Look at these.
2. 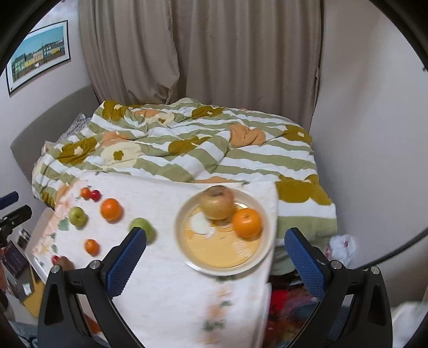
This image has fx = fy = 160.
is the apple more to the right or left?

Left

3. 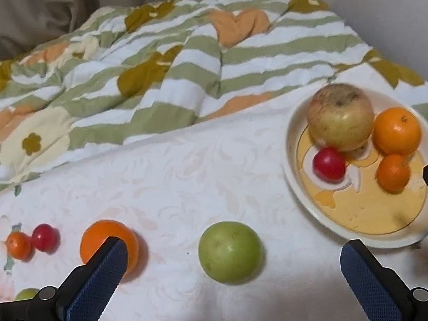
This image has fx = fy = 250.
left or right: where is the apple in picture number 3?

Right

